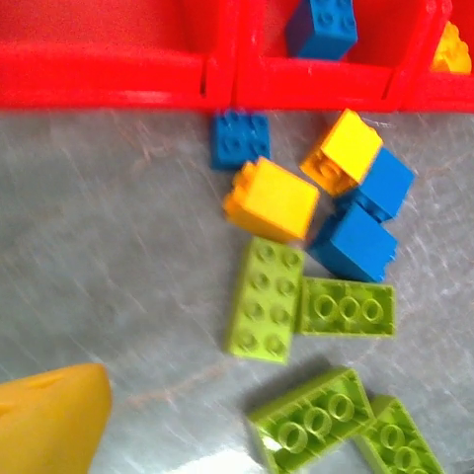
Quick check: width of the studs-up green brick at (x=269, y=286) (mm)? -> 34
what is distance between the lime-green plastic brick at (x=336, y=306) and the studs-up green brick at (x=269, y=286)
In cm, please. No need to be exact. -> 4
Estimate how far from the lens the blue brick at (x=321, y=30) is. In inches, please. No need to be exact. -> 9
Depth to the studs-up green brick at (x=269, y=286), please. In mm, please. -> 212
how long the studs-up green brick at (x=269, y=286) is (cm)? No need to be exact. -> 6
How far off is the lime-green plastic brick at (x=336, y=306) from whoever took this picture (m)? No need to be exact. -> 0.23
